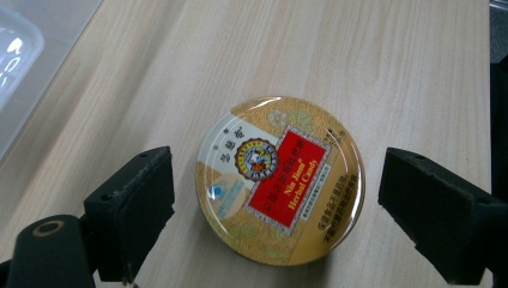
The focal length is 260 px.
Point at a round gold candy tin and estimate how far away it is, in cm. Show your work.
Location: (279, 180)
Opposite edges: (280, 97), (280, 264)
Span in the image = 264 - 97 = 167 px
Physical span ≈ 6.8 cm
Distance from the camera = focal length · physical span / span in the image = 260 · 6.8 / 167 = 10.6 cm
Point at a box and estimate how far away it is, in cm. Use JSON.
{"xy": [18, 54], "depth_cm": 8.5}
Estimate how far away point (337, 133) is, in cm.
11.3
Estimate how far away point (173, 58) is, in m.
0.148
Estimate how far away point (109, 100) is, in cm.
13.8
